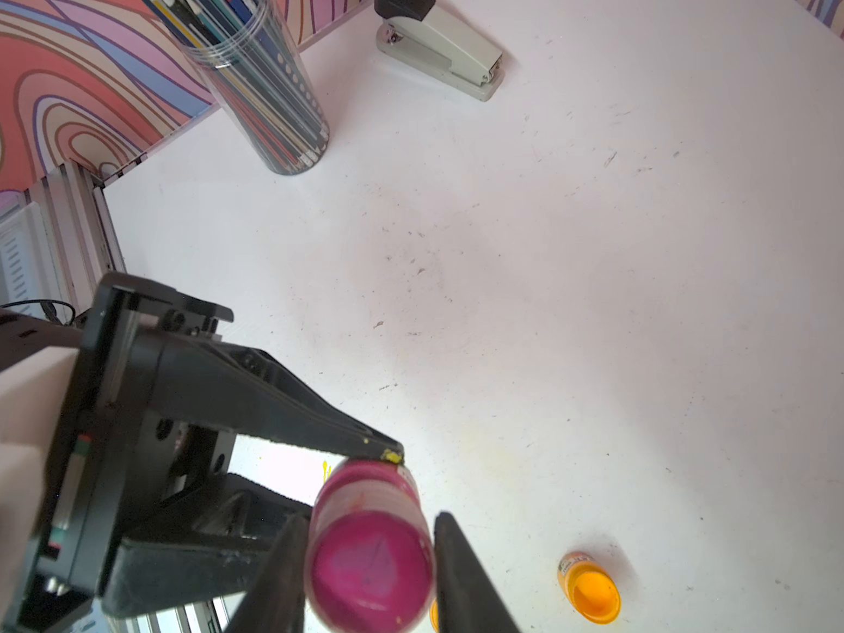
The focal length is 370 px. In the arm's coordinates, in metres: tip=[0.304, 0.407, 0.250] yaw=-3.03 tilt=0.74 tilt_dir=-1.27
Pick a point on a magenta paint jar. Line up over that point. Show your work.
Magenta paint jar: pixel (371, 554)
Spot straight below the gripper: (376, 534)
Error right in the image: about 0.001 m
Error up in the image: about 0.000 m
Image right, in the arm's axes = (cos(yaw), sin(yaw)) = (cos(-3.03), sin(-3.03)) = (-0.994, -0.111)
Image up, in the arm's axes = (-sin(yaw), cos(yaw)) = (0.111, -0.994)
Move = error right * image right + error up * image up = 0.001 * (-0.994, -0.111) + 0.000 * (0.111, -0.994) = (-0.001, 0.000) m
Target = tip + move = (0.304, 0.407) + (-0.001, 0.000) = (0.303, 0.407) m
Length of the move = sqrt((-0.001)^2 + 0.000^2) = 0.001 m
Already lined up (within 0.02 m)? 0.001 < 0.02, so yes
